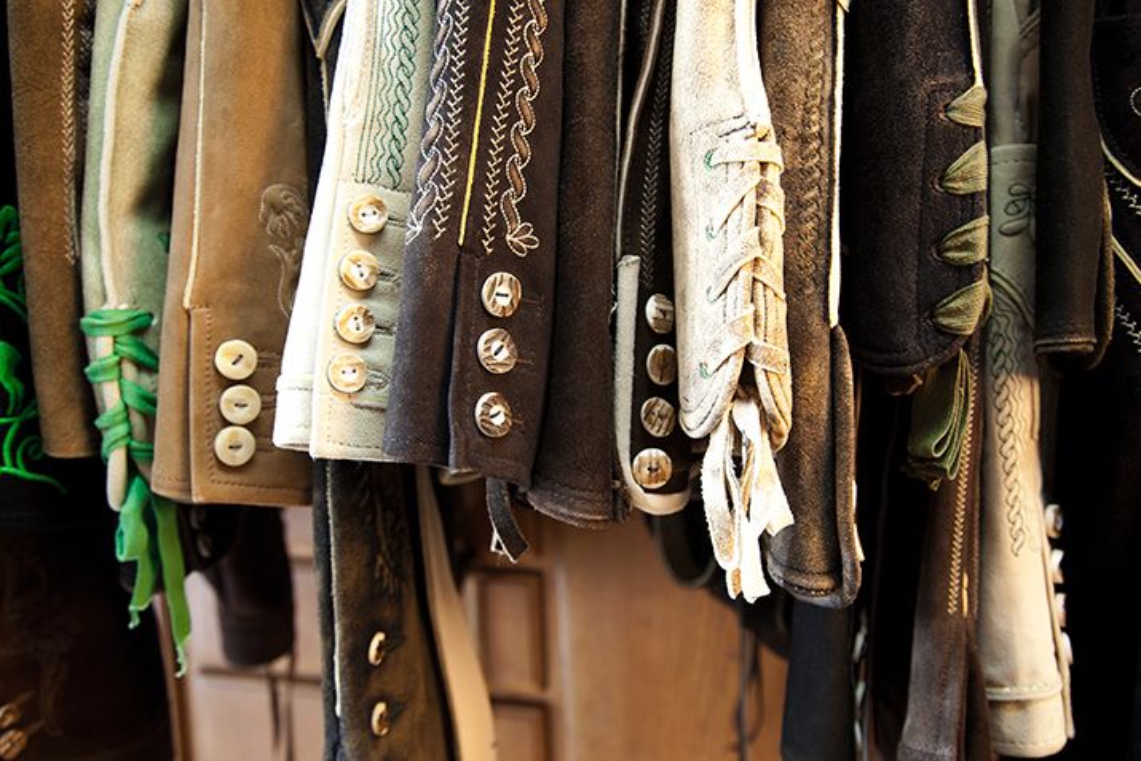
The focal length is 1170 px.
> What depth does the camera see the leather lacing cord at (757, 404) at? Reply in plain English.
The camera is 52.3 cm from the leather lacing cord at (757, 404).
> Where along the depth axis is the point at (896, 514), counting from the camera? Reply in plain English.
About 67.3 cm from the camera.
> What's the depth to the point at (334, 638)? Reply in plain English.
It's about 64.2 cm away.
> What is the distance between the point at (896, 514) and the leather lacing cord at (757, 404), measured point to point? Reply in plain English.
Just about 19.4 cm.
> distance from camera to the point at (921, 268)? Reply in plain English.
The point at (921, 268) sits about 56.8 cm away.
> does the point at (208, 51) sit further than 30 cm away from the lens
yes
> How far is it from the point at (208, 51) over to the point at (334, 638)? Reply in plain English.
Estimated: 32.3 cm.
